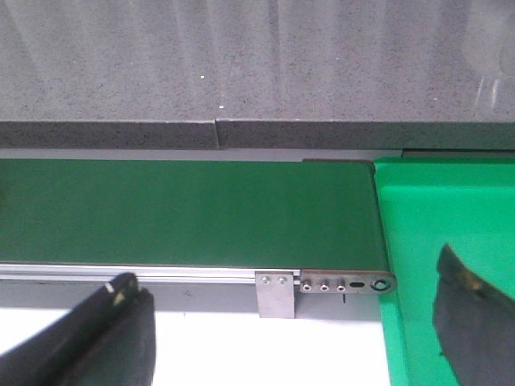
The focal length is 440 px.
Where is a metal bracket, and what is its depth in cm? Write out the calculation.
Pixel: (275, 286)
Edges: (256, 295), (294, 294)
Apparent span = √((294 - 256)² + (295 - 294)²) = 38 px
Actual span ≈ 3.4 cm
Distance from the camera = focal length × actual span / apparent span = 440 × 3.4 / 38 = 39.4 cm
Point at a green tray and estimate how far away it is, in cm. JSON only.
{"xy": [502, 212], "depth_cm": 51.7}
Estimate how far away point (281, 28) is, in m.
0.733
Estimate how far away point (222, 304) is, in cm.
43.4
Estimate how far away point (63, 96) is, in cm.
56.8
